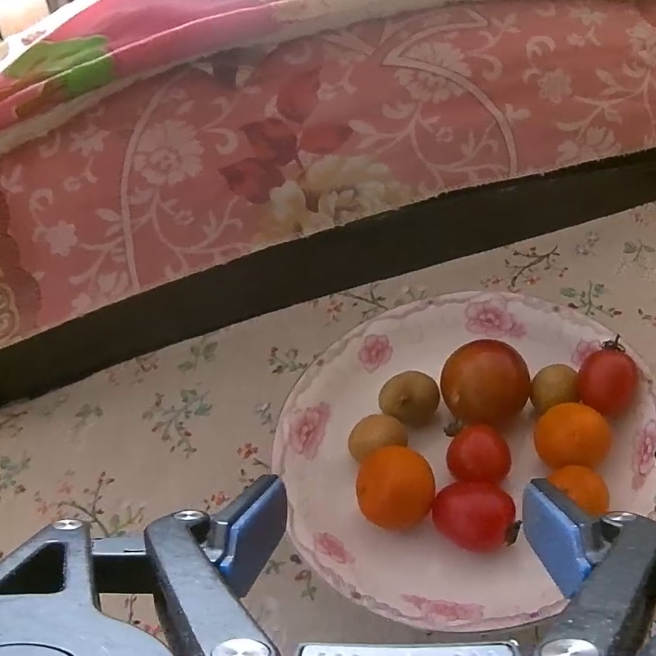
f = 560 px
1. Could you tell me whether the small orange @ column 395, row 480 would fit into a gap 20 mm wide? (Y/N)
N
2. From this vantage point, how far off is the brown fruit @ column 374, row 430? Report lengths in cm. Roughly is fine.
25
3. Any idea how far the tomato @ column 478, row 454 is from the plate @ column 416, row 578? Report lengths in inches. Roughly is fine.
2
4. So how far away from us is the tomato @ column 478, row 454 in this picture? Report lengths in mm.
237
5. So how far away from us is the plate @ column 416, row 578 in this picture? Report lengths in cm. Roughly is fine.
22
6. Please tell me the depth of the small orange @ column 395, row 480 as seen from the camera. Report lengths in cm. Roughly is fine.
23
